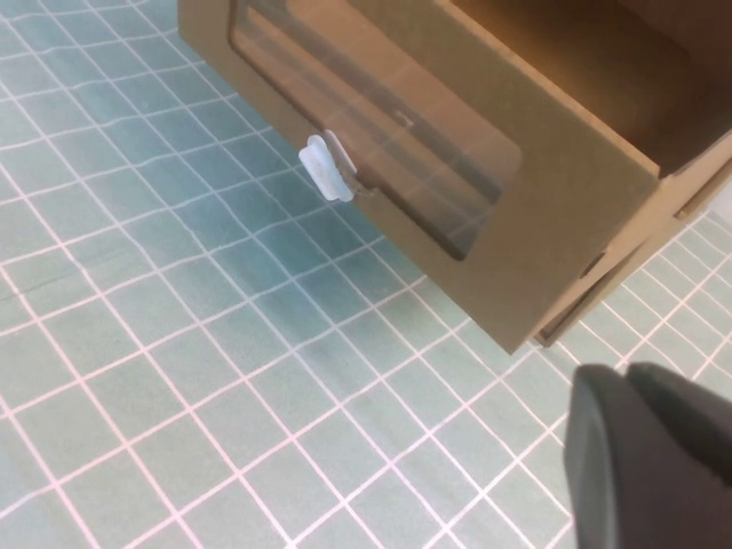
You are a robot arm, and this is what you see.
### What's the spatial distance between the shoe box at (550,217) and the point at (167,350) (cm)? Just the number.
25

### Depth reading at the point at (430,387) (cm)? Just the number.
47

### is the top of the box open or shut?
the top of the box looks open.

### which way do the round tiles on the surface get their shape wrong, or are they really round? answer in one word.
square

### Find which of the point at (689,286) and the shoe box at (550,217) lies farther from the camera.
point at (689,286)

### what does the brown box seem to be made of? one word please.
cardboard

